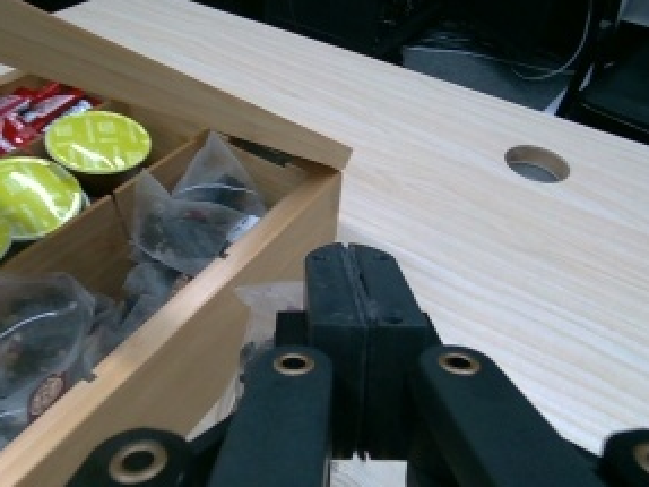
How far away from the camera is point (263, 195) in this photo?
0.28 meters

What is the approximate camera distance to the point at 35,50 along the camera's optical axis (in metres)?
0.10

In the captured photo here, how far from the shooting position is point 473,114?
0.45m

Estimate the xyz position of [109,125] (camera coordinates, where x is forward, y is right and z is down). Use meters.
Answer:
(0.267, -0.119, -0.065)

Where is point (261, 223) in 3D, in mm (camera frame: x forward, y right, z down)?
(219, -29, -9)

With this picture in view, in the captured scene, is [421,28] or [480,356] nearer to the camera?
[480,356]

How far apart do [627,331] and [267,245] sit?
21.6cm

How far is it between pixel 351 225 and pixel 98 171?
0.16m

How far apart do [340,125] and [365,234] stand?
0.13 m

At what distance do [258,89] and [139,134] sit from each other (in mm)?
208

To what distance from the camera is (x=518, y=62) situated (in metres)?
1.96

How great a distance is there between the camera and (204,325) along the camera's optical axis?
193 mm

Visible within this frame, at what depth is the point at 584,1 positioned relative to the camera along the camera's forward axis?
176.1cm

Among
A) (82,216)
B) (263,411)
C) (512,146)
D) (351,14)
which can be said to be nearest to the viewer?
(263,411)

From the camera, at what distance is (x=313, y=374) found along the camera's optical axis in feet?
0.23

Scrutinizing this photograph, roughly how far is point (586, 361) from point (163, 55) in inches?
18.04

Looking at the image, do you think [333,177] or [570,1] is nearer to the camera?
[333,177]

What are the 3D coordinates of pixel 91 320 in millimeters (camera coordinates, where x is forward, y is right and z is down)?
(196, -96, 32)

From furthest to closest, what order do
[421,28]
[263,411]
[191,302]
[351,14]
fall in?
[421,28]
[351,14]
[191,302]
[263,411]

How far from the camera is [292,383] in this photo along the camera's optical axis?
68 millimetres

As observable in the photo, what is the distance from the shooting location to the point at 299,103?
0.44 metres

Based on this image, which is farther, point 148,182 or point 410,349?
point 148,182
